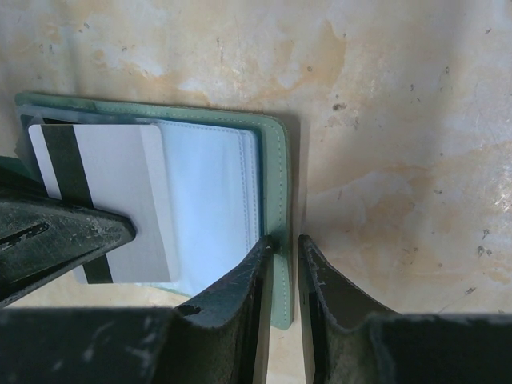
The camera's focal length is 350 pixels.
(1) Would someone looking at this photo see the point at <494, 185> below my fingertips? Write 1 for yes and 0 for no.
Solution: 0
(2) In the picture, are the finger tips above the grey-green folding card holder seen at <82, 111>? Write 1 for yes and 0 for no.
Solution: 0
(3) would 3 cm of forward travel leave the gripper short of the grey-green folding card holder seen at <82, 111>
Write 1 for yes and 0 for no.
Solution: 1
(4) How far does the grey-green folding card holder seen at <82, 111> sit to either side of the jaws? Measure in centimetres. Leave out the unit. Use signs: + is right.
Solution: -9.8
